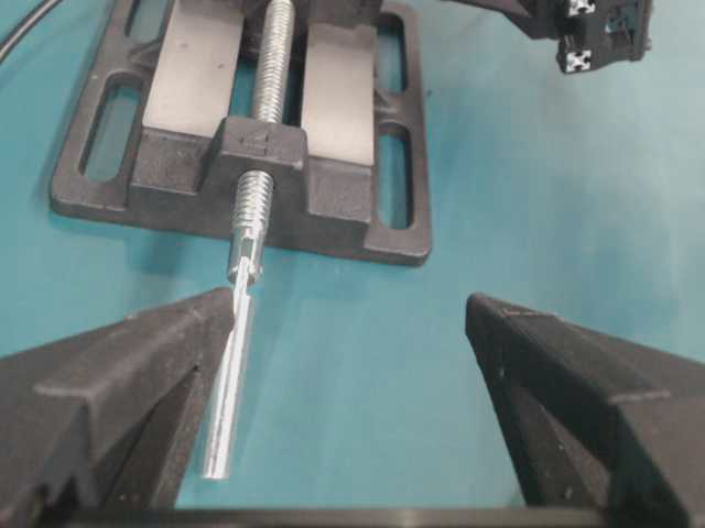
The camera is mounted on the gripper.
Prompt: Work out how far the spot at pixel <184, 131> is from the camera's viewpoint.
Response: about 28.7 centimetres

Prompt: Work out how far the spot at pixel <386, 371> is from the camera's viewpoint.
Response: about 27.6 centimetres

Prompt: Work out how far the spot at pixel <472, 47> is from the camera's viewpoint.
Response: about 41.6 centimetres

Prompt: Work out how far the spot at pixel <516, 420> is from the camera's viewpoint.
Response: about 13.6 centimetres

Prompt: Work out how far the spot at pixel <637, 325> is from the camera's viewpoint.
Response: about 32.1 centimetres

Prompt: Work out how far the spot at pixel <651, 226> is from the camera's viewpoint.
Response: about 36.2 centimetres

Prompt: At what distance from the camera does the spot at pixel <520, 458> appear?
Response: about 13.3 centimetres

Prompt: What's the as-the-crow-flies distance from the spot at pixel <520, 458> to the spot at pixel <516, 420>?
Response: about 0.7 centimetres

